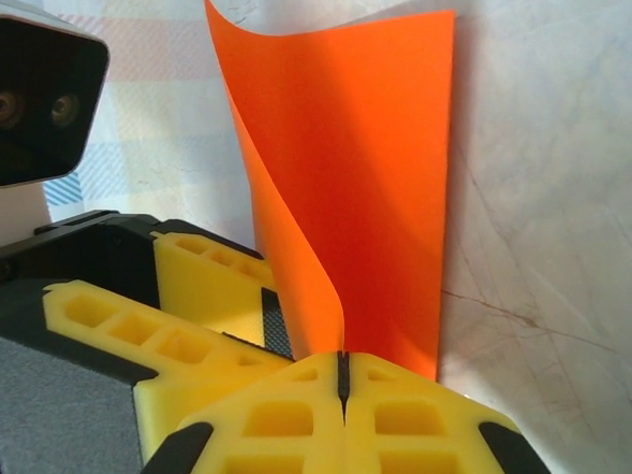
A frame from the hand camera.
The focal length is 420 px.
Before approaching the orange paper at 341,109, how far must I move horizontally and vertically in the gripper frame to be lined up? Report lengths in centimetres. Go 0.1 cm to the left and 5.0 cm up.
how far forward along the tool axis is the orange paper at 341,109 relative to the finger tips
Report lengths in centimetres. 3.9 cm more.
